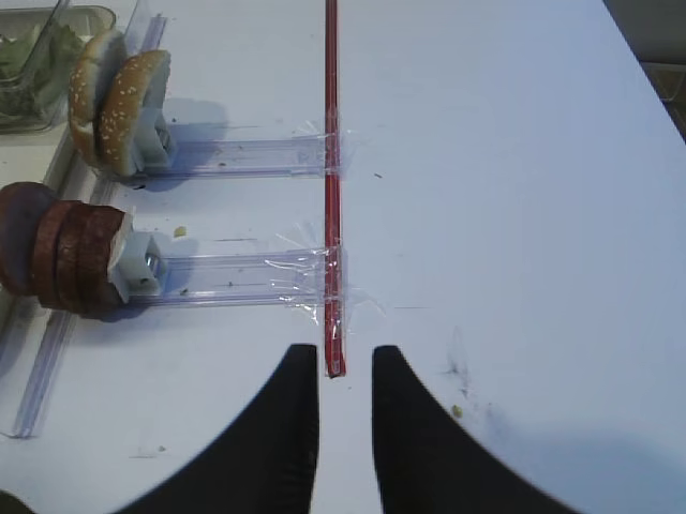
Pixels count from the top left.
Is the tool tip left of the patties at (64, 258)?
no
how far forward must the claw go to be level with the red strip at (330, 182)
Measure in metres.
0.272 m
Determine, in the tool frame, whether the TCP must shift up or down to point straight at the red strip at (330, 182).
down
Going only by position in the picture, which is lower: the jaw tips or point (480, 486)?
point (480, 486)
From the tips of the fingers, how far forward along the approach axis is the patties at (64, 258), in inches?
6.2 in
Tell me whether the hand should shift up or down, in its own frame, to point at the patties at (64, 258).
down
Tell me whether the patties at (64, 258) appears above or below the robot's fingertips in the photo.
above
